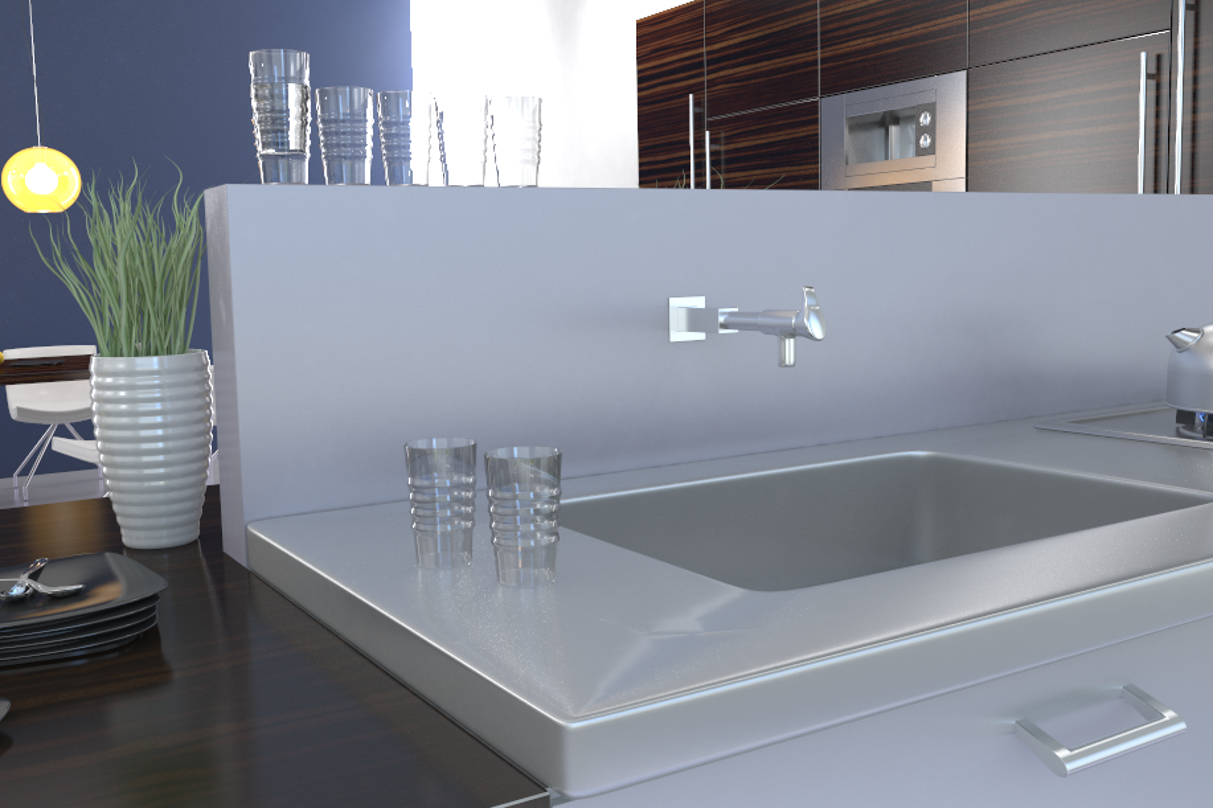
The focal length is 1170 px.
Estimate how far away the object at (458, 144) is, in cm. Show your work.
Endpoints: (460, 91), (460, 185)
Real span ≈ 12.3 cm
Span in the image = 185 - 91 = 94 px
Distance from the camera = focal length × real span / span in the image = 1170 × 12.3 / 94 = 153.1 cm
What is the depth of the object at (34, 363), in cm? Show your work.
Endpoints: (4, 364), (63, 361)
Real span ≈ 28.3 cm
Span in the image = √((63 - 4)² + (364 - 361)²) = 59 px
Distance from the camera = focal length × real span / span in the image = 1170 × 28.3 / 59 = 561.2 cm
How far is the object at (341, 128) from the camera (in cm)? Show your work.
Endpoints: (344, 86), (347, 184)
Real span ≈ 12.1 cm
Span in the image = √((347 - 344)² + (184 - 86)²) = 98 px
Distance from the camera = focal length × real span / span in the image = 1170 × 12.1 / 98 = 144.5 cm
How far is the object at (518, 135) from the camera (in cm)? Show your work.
Endpoints: (514, 95), (514, 185)
Real span ≈ 12.1 cm
Span in the image = 185 - 95 = 90 px
Distance from the camera = focal length × real span / span in the image = 1170 × 12.1 / 90 = 157.3 cm
